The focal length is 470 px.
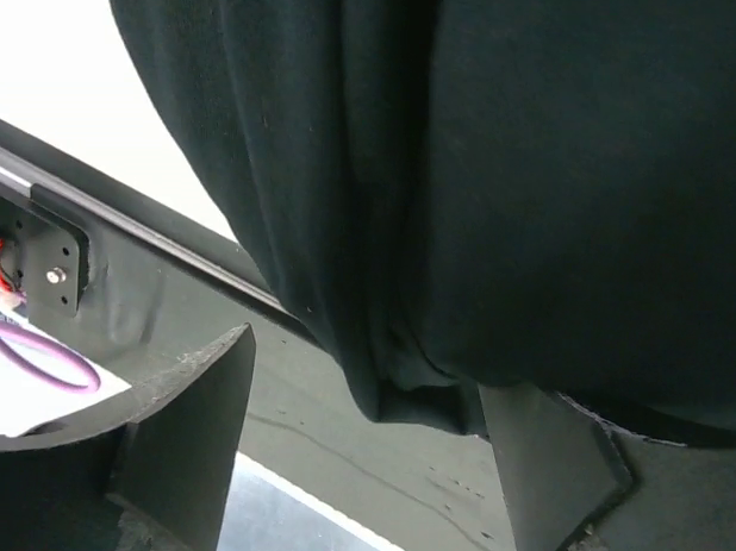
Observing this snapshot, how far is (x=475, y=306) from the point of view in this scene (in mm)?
98

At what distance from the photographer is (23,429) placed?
0.41 metres

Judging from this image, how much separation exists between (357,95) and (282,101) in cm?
1.8

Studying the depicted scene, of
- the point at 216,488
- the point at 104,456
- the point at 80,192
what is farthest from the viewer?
the point at 80,192

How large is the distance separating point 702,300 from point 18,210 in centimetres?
35.9

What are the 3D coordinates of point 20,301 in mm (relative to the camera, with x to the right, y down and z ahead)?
(-258, 20, 343)

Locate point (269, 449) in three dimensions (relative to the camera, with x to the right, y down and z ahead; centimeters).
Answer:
(-6.6, 11.6, 31.1)

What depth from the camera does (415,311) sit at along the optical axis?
4.32 inches

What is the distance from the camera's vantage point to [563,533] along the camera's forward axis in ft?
0.27

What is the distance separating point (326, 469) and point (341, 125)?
259 mm

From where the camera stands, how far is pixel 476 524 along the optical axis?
274 millimetres

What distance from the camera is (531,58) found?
3.03 inches

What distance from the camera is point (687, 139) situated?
7.2 centimetres

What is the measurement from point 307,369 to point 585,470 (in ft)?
0.70

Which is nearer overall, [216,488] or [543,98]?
[543,98]

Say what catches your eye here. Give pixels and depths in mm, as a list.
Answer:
- black t-shirt (526, 166): 83 mm

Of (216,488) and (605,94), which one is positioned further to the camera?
(216,488)

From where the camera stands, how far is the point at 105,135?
26.3 cm
